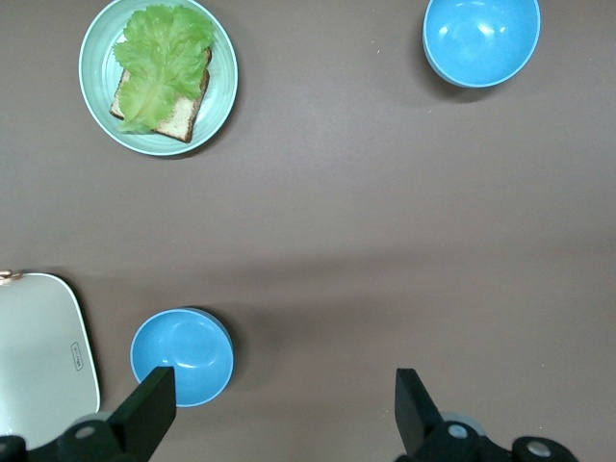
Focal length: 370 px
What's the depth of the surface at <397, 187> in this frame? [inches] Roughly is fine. Around 20 in
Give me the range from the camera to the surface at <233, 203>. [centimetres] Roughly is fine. Around 51 cm
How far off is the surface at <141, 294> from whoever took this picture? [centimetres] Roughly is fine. Around 53 cm
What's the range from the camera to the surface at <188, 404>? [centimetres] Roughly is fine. Around 49 cm
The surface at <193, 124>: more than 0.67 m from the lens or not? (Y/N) N
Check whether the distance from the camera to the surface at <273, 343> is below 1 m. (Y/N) Y
